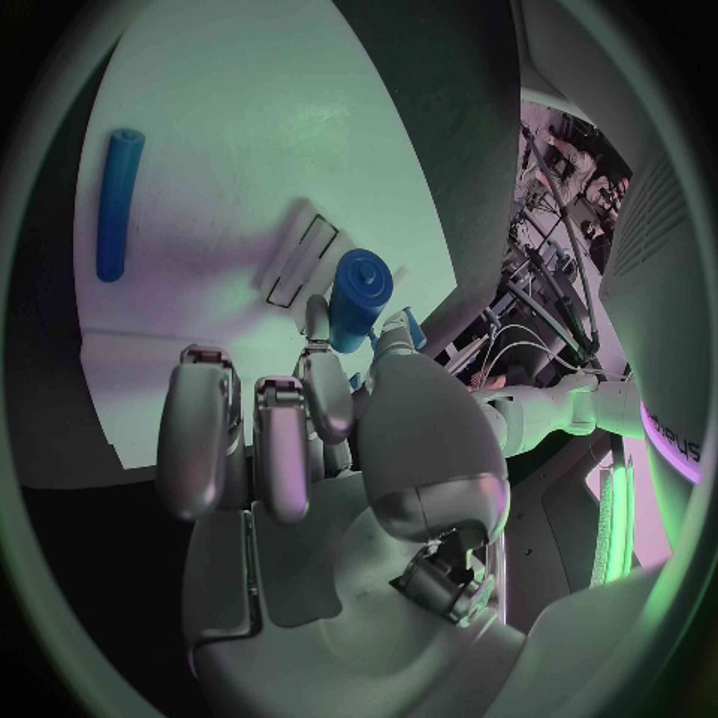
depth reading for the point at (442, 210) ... 16.0 cm
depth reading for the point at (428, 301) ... 28.3 cm
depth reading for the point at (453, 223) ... 18.3 cm
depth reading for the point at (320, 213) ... 10.8 cm
